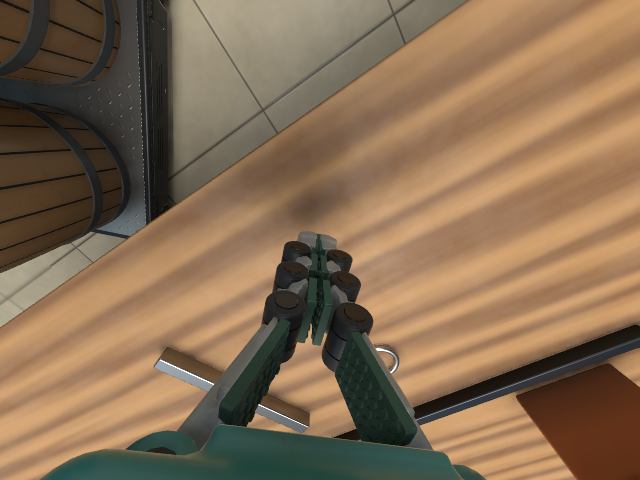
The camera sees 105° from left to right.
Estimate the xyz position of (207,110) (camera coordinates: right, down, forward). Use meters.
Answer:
(-0.392, -0.451, 0.857)

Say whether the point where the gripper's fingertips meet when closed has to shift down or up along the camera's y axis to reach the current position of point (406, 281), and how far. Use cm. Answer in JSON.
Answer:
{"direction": "down", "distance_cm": 2.5}

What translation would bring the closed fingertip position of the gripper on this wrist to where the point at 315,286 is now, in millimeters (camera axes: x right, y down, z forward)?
(1, 7, -45)

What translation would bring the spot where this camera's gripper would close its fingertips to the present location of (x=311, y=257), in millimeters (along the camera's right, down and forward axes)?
(-1, -3, -22)

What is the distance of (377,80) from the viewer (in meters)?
0.161

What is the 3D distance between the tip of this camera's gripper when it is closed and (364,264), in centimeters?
7.8

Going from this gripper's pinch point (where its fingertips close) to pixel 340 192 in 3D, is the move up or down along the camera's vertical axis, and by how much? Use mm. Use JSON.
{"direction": "up", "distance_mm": 49}

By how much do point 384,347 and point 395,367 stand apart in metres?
0.030

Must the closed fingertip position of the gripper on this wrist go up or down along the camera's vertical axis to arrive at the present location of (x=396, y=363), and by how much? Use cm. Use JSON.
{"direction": "down", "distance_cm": 11.6}

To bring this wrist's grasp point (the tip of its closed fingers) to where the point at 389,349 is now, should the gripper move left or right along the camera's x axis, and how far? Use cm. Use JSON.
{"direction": "right", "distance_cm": 7.3}

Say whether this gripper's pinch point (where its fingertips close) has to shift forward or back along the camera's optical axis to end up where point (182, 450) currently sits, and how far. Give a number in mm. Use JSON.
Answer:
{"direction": "back", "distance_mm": 104}

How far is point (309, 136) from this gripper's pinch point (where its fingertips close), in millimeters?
89

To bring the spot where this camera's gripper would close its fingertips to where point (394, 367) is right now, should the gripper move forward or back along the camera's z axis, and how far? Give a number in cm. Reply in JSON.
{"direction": "forward", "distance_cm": 10.8}

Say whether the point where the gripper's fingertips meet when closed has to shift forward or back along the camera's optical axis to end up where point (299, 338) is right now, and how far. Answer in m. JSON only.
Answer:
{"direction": "back", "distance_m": 0.048}

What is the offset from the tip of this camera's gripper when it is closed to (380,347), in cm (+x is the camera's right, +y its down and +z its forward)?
(6.4, 9.6, 9.9)

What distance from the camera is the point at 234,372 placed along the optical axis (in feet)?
0.202

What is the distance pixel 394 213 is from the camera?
7.73 inches

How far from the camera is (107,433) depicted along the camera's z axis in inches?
12.09
